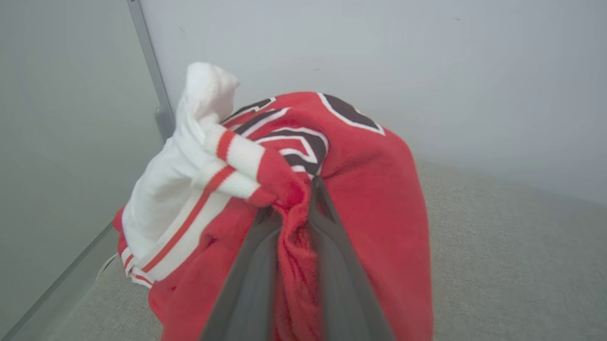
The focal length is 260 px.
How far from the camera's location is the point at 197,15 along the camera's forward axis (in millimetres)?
522

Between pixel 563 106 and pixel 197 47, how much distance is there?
2.327 feet

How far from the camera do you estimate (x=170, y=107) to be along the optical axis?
691 mm

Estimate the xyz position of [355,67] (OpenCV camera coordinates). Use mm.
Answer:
(97, -193, 474)

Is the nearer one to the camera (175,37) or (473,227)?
(473,227)

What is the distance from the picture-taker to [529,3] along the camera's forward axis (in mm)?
331

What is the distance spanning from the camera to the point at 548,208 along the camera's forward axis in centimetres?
30.5

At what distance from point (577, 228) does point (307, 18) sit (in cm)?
49.4

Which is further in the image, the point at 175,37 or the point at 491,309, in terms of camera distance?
the point at 175,37

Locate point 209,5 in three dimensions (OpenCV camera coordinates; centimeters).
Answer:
(-19.0, -33.2, 50.0)

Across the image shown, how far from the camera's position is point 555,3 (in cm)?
31.9

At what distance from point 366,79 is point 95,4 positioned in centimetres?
50.6

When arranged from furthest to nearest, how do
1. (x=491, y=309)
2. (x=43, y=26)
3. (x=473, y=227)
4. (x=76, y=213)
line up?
(x=76, y=213) → (x=43, y=26) → (x=473, y=227) → (x=491, y=309)

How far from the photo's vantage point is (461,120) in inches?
18.21

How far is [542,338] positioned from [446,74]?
0.38 m

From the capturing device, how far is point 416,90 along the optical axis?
0.46 metres

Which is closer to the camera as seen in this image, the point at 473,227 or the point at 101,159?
the point at 473,227

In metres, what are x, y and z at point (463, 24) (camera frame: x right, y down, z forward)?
(0.244, -0.224, 0.375)

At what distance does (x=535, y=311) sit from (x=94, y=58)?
719mm

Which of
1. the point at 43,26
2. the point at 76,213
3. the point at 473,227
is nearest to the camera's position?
the point at 473,227

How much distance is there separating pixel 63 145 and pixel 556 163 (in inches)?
35.32

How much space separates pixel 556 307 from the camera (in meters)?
0.21

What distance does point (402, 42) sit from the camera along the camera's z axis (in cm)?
42.0
